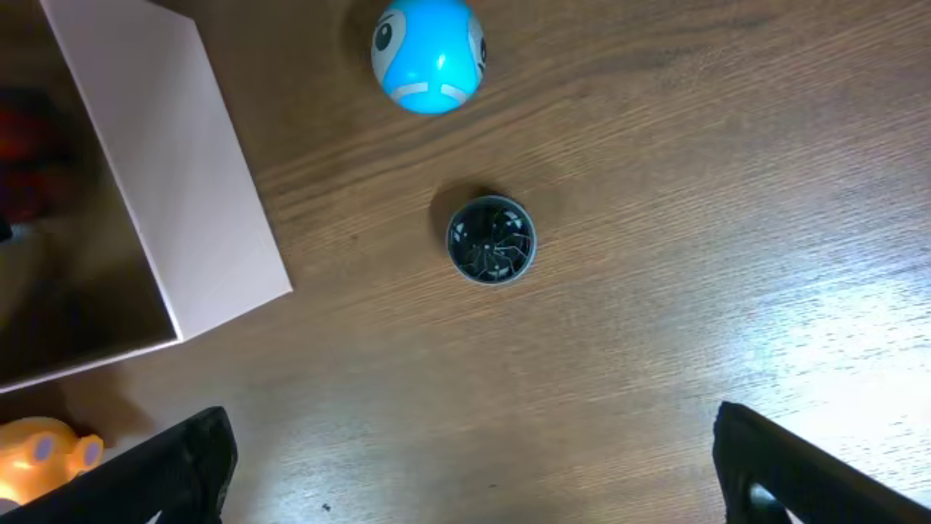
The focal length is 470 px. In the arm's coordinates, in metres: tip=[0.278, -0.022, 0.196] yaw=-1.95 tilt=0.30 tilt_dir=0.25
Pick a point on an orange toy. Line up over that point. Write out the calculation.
Orange toy: pixel (47, 456)
Where the gripper would land: (520, 263)
Offset right in the image ≈ -0.353 m
Offset up in the image ≈ -0.161 m
Image right, in the arm's axes = (cos(yaw), sin(yaw)) = (cos(-1.95), sin(-1.95)) = (-0.370, -0.929)
Image up, in the arm's axes = (-sin(yaw), cos(yaw)) = (0.929, -0.370)
Move = offset right × image right + offset up × image up = -0.353 × (-0.370, -0.929) + (-0.161) × (0.929, -0.370) = (-0.019, 0.388) m
Target = tip + move = (0.278, -0.022) + (-0.019, 0.388) = (0.259, 0.366) m
Length of the move = √((-0.019)² + 0.388²) = 0.388 m
Already lined up (within 0.02 m)? 0.388 ≥ 0.02, so no
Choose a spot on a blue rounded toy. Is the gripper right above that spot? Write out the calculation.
Blue rounded toy: pixel (428, 38)
Where the gripper would land: (520, 263)
Offset right in the image ≈ -0.044 m
Offset up in the image ≈ 0.114 m
Image right, in the arm's axes = (cos(yaw), sin(yaw)) = (cos(-1.95), sin(-1.95)) = (-0.370, -0.929)
Image up, in the arm's axes = (-sin(yaw), cos(yaw)) = (0.929, -0.370)
Move = offset right × image right + offset up × image up = -0.044 × (-0.370, -0.929) + 0.114 × (0.929, -0.370) = (0.122, -0.001) m
Target = tip + move = (0.278, -0.022) + (0.122, -0.001) = (0.400, -0.023) m
Length of the move = √(0.122² + (-0.001)²) = 0.122 m
Lined up (within 0.02 m)? 0.122 ≥ 0.02, so no
